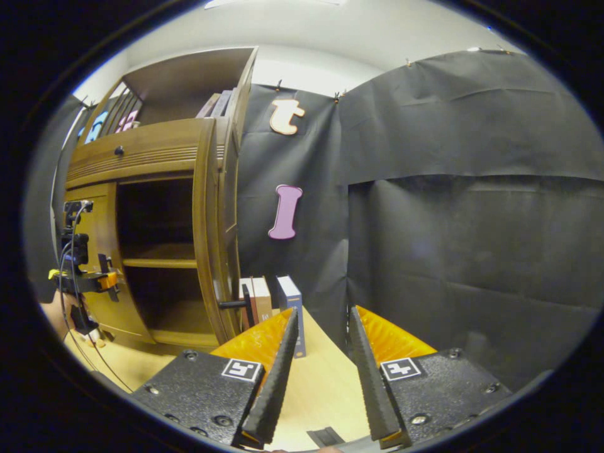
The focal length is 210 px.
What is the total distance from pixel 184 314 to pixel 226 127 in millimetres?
714

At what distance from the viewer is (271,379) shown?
6.0cm

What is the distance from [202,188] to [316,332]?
2.594ft

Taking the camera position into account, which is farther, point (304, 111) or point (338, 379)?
point (304, 111)

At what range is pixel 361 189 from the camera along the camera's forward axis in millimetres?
1000

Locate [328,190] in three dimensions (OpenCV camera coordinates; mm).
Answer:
(153, -244, 1170)

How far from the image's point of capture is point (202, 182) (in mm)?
147

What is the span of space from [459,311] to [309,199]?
97.1cm

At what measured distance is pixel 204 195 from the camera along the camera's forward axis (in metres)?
0.150

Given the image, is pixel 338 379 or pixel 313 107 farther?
pixel 313 107

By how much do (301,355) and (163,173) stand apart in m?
0.721

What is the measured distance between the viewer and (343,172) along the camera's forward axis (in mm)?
1108

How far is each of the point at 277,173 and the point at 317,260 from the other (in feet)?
2.056

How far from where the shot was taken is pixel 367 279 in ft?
3.201

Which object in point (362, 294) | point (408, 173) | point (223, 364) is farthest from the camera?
point (362, 294)

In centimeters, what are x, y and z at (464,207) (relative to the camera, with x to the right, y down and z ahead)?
(50.3, -7.0, 47.6)

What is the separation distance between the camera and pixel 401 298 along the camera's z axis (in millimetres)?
706

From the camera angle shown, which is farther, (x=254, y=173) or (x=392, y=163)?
(x=254, y=173)

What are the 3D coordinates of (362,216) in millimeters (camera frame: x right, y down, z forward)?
(315, -59, 1012)

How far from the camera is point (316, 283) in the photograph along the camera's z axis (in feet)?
4.047

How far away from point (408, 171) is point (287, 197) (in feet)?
2.135

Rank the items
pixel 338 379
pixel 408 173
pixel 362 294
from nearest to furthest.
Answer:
pixel 338 379 → pixel 408 173 → pixel 362 294

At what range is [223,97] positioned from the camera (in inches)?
22.99
